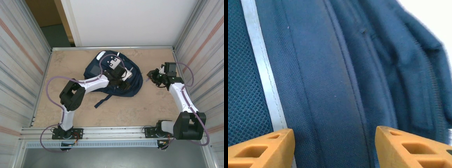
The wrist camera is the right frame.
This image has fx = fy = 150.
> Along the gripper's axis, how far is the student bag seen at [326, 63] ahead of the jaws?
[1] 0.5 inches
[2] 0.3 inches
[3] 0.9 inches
[3]
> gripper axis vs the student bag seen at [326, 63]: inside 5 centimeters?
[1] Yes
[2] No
[1]
